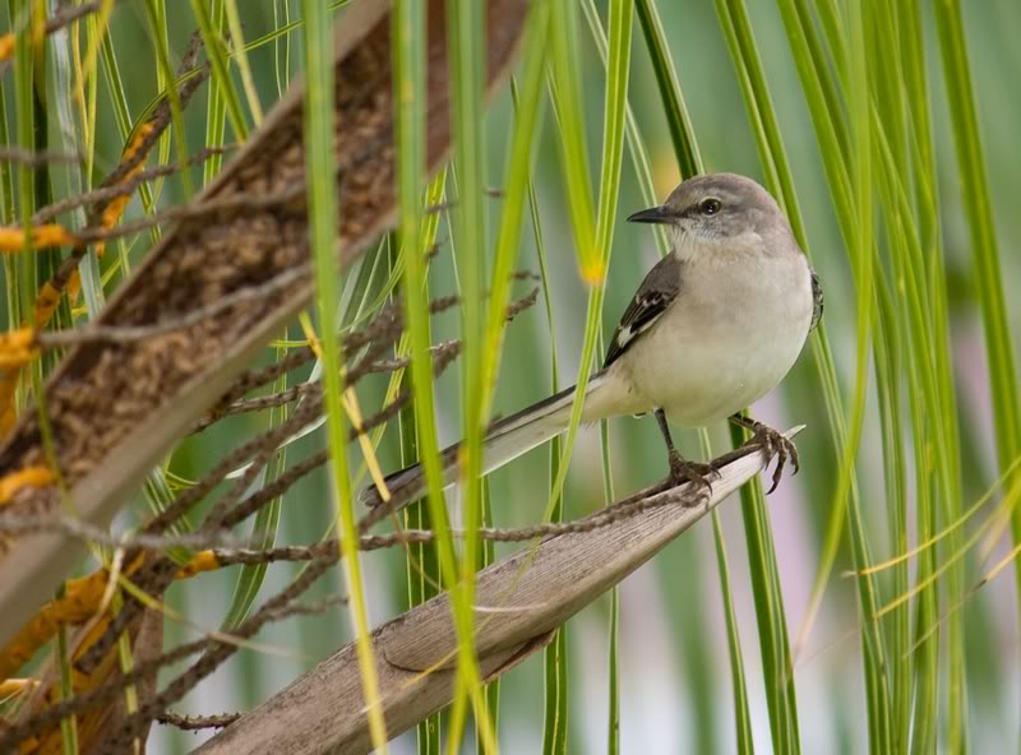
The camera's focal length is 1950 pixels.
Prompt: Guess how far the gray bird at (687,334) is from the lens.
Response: 65.0 cm.

